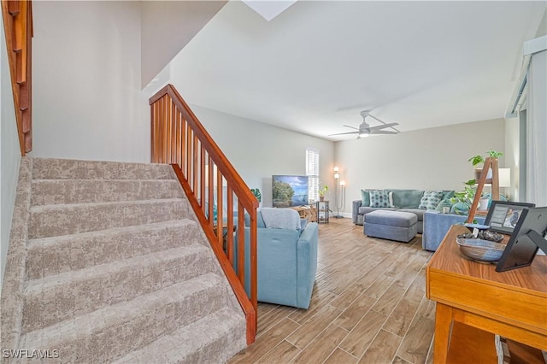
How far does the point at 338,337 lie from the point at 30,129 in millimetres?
2929

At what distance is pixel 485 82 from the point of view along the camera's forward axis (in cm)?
336

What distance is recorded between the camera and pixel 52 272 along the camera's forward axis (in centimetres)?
131

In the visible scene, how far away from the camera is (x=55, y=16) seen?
262 centimetres

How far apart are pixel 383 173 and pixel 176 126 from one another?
6.25 meters

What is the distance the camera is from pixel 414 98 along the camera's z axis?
4000mm

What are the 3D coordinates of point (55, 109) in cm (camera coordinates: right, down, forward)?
(-246, -82, 265)

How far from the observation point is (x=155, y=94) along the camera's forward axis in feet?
10.3

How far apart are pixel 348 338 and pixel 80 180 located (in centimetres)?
239

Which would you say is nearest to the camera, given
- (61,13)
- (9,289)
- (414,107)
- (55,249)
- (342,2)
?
(9,289)

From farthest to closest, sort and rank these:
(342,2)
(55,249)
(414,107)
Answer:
(414,107)
(342,2)
(55,249)

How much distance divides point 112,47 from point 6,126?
2.66m

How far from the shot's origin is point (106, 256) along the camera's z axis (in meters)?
1.50

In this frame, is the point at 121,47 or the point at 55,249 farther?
the point at 121,47

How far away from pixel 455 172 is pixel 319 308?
5718 mm

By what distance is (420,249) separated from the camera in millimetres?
4121

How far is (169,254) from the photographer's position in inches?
65.7

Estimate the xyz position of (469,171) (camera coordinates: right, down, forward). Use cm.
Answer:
(476, -26, 567)

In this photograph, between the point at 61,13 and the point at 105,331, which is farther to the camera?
the point at 61,13

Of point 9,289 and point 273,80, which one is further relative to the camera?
point 273,80

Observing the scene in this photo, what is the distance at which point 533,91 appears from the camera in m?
1.50

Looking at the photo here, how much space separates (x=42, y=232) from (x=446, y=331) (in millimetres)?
2242

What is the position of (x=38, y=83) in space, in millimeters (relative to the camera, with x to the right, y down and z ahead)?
(-2547, -1072, 2537)
